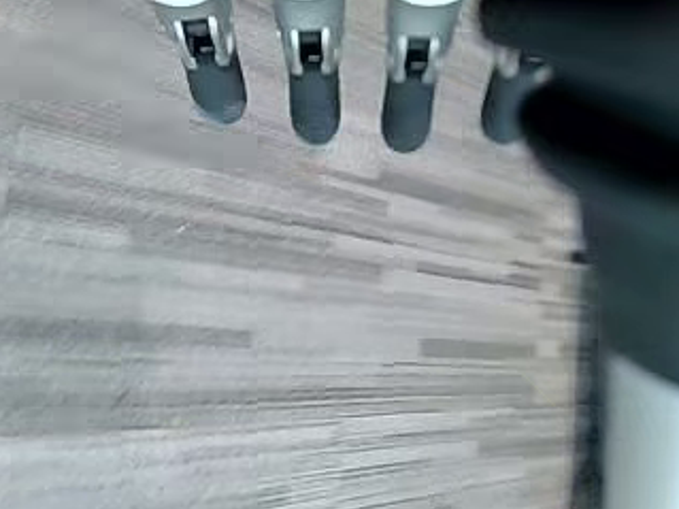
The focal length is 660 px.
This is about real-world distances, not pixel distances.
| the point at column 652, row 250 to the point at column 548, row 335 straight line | 45.6 inches |
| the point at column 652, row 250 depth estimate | 2.6 inches |
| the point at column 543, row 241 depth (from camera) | 45.6 inches |
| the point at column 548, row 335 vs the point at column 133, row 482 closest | the point at column 133, row 482 |
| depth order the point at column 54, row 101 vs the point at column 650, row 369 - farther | the point at column 54, row 101 |
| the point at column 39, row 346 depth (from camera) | 24.9 inches |
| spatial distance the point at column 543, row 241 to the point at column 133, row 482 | 30.6 inches |
